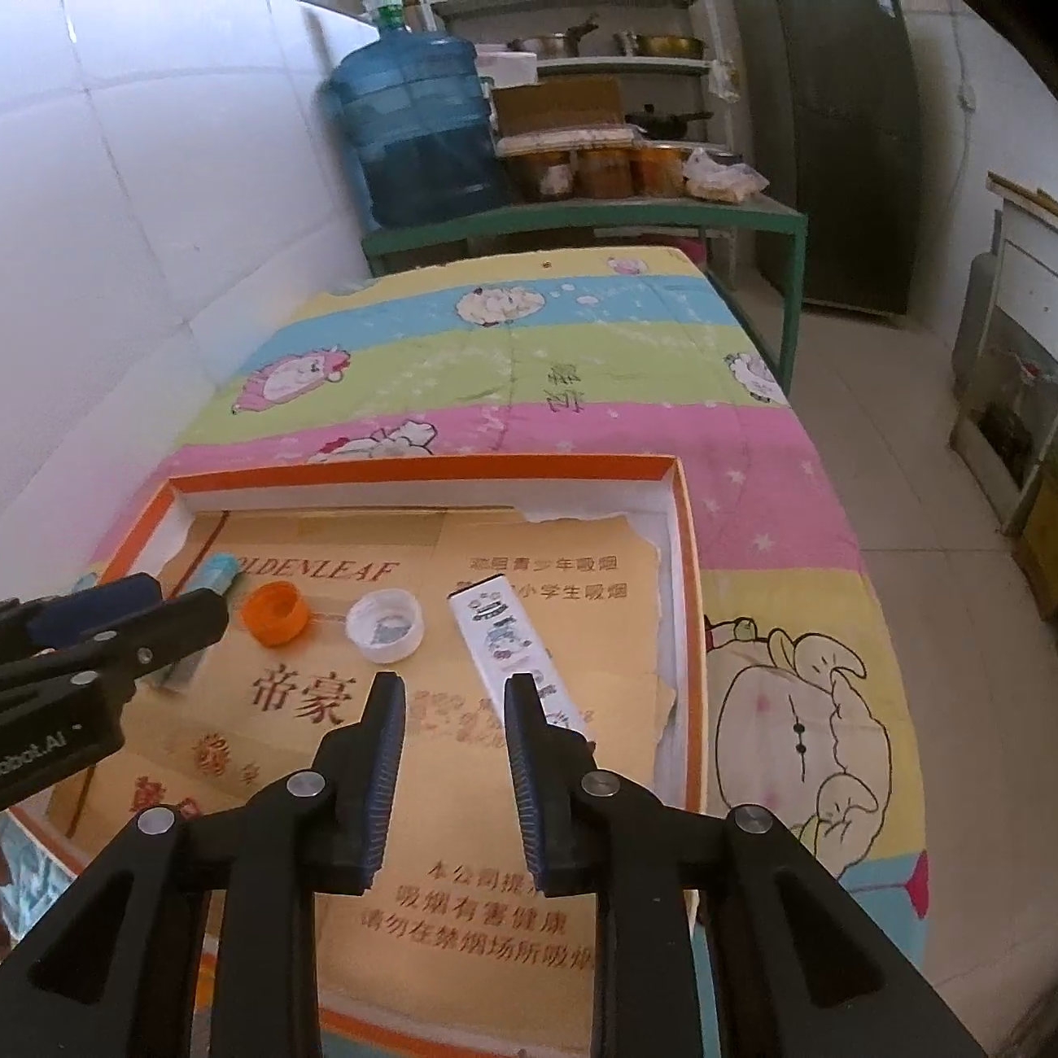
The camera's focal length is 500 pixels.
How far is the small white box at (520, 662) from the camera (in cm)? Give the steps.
Real size ≈ 2.6 cm
Edge pixels: (482, 683), (546, 649)
Apparent size = √((546 - 482)² + (683 - 649)²) = 72 px
Distance = focal length · real size / apparent size = 500 · 2.6 / 72 = 18.1 cm
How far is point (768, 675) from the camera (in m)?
0.16
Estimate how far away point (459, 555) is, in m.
0.23
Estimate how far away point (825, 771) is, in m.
0.13
